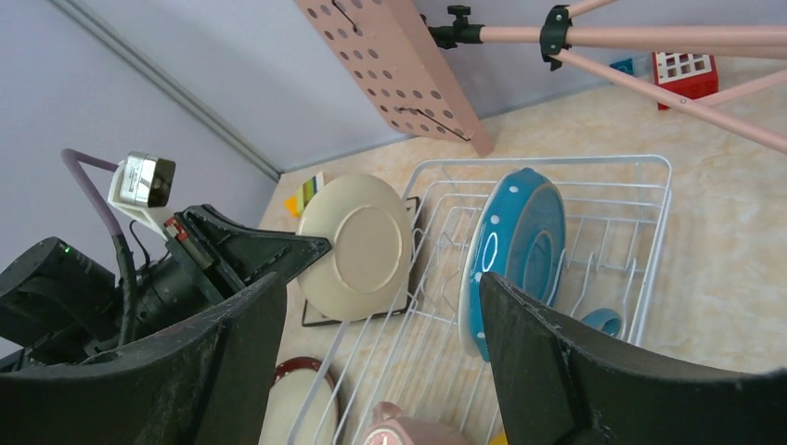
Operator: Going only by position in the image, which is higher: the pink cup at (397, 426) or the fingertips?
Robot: The fingertips
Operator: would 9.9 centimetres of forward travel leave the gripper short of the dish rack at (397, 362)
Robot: Yes
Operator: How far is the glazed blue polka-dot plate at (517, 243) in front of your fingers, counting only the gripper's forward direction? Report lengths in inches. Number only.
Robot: 4.8
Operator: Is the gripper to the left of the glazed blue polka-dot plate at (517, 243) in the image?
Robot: Yes
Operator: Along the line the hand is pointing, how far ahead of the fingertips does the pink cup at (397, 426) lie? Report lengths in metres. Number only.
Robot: 0.012
